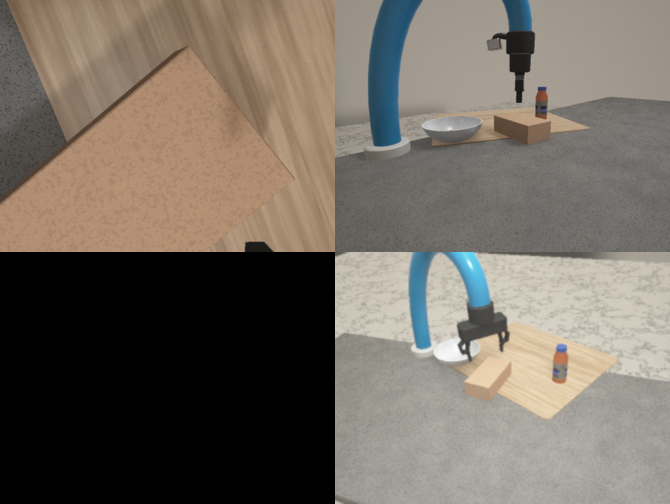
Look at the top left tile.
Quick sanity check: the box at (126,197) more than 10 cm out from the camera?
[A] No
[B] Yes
[B] Yes
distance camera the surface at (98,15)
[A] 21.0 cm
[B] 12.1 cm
[A] 21.0 cm
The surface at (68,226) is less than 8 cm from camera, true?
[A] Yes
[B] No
[B] No
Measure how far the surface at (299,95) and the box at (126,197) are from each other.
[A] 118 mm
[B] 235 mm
[A] 118 mm
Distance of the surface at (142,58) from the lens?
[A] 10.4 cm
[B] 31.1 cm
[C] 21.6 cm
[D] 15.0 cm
[C] 21.6 cm
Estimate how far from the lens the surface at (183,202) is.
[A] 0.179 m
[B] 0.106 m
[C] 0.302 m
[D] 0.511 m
[A] 0.179 m
